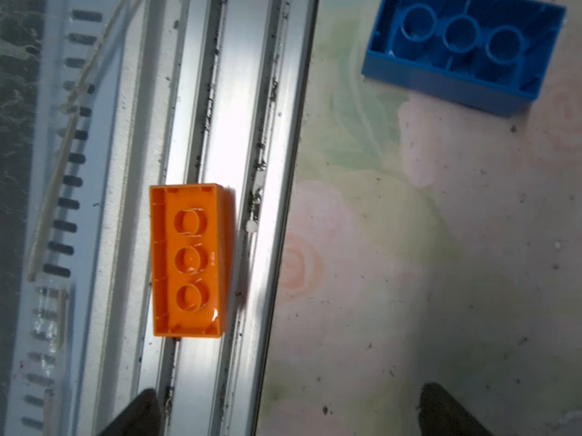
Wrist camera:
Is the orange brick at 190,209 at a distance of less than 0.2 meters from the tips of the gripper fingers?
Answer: yes
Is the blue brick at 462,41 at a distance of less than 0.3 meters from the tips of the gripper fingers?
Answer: yes
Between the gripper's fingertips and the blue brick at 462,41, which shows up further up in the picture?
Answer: the blue brick at 462,41
